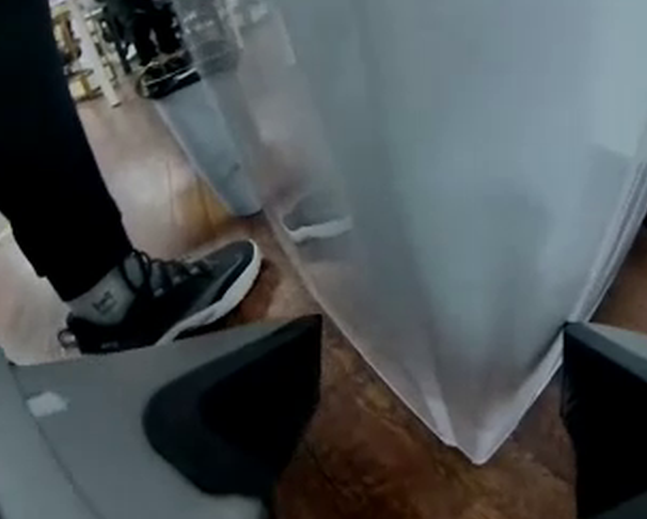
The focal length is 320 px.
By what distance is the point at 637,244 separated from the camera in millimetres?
300

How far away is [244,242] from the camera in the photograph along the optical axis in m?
0.551

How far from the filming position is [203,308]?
1.595 ft

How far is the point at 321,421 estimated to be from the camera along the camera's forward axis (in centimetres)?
35.9

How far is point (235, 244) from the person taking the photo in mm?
552
